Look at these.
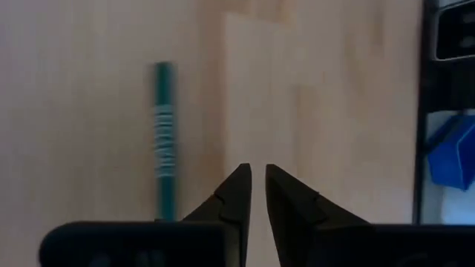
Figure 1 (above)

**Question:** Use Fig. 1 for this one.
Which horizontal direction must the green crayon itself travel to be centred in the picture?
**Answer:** right

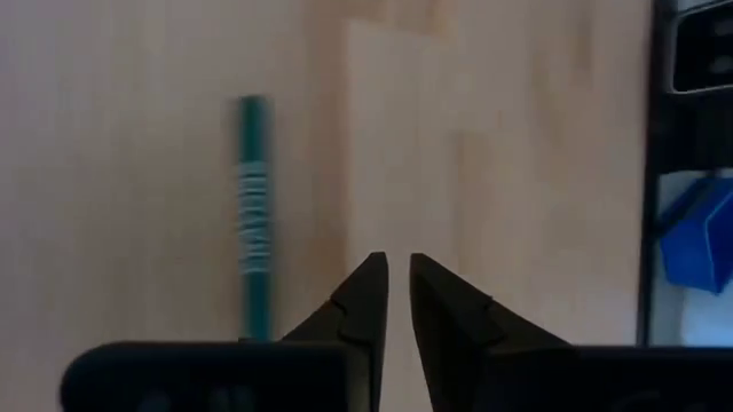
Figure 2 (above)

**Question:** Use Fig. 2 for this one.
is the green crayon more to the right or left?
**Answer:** left

